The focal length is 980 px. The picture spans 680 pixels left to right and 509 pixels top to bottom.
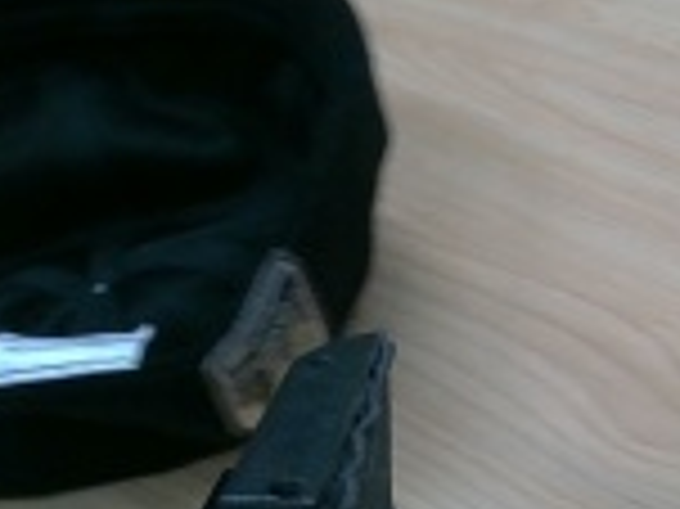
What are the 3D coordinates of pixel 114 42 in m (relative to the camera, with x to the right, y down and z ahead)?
(-0.068, -0.065, 0.325)

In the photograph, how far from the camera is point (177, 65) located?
0.33 meters

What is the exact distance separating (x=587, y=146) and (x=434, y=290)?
0.285 feet

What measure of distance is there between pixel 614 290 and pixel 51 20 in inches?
7.46

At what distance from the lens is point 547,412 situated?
246 mm

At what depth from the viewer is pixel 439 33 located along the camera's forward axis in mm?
422

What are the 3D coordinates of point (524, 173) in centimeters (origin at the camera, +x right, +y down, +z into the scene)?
(6.3, -2.7, 33.1)

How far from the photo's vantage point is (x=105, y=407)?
21.5 cm

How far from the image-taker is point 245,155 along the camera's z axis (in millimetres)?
324

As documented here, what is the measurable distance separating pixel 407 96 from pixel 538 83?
0.165ft

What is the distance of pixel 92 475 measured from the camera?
252 mm

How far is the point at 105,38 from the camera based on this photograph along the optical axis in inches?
12.76

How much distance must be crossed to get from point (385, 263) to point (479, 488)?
94 mm

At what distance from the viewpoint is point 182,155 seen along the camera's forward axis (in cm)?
32.3

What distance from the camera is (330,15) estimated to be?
0.28 metres

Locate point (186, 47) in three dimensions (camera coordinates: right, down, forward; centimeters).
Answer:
(-4.6, -6.4, 32.3)

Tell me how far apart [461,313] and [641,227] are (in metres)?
0.07
